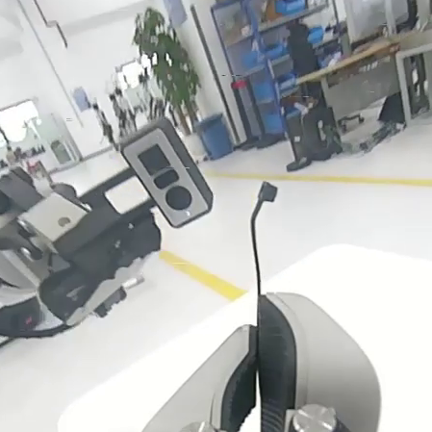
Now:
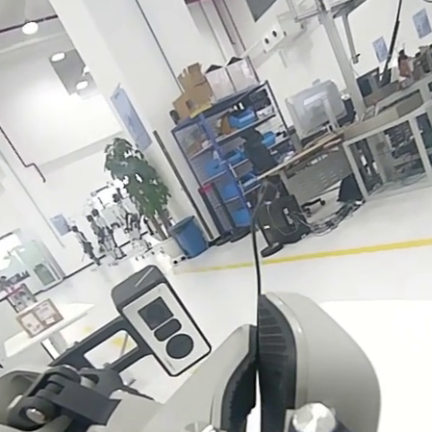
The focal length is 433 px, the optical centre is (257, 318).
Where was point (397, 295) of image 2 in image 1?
[416, 236]
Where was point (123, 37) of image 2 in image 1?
out of view
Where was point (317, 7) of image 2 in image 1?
out of view
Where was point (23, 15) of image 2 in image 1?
out of view
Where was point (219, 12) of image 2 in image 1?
out of view
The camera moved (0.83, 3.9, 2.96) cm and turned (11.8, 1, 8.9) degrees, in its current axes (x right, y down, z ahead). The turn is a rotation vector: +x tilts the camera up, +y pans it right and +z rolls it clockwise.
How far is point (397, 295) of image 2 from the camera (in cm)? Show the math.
In image 1: (416, 236)
Lens distortion: small
Without the rotation = (416, 236) rotated by (-11.8, -1, -8.9) degrees = (397, 304)
Shift in y = 304 − 295 = 9 px, too small to triangulate
Depth ≈ 232.6 cm
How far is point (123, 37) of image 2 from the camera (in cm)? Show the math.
In image 1: out of view, so can't triangulate
Depth ≈ 424.6 cm
